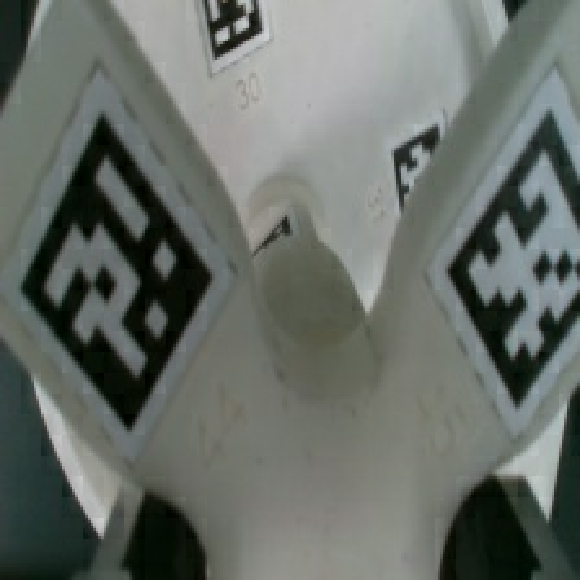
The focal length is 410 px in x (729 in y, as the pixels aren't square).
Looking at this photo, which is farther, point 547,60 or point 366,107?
point 366,107

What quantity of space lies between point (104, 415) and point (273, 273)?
0.054 metres

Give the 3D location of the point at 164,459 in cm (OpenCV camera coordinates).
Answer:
(-2.0, 1.5, 6.4)

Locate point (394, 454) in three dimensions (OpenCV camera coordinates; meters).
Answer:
(0.017, 0.016, 0.068)

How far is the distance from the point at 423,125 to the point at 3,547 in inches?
8.52

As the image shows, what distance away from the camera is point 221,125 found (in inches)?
6.41

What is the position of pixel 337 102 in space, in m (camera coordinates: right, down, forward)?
(0.018, -0.041, 0.164)

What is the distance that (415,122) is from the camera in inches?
6.69

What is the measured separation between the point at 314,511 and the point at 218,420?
0.019m

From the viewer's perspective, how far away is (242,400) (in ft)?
0.208

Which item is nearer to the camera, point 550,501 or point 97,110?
point 97,110

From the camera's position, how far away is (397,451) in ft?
0.223

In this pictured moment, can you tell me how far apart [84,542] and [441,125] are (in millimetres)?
192

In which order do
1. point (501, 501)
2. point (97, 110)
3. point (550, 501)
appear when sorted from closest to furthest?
1. point (97, 110)
2. point (501, 501)
3. point (550, 501)

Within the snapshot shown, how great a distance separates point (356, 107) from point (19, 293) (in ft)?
0.438

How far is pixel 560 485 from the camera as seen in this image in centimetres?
22.7

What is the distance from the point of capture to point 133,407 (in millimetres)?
61

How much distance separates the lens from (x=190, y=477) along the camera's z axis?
0.065 m

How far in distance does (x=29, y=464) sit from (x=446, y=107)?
0.659 feet

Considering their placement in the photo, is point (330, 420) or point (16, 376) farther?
point (16, 376)

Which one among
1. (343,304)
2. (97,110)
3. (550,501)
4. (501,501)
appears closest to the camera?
(97,110)

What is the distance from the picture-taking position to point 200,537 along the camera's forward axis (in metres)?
0.068

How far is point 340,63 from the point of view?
162 millimetres
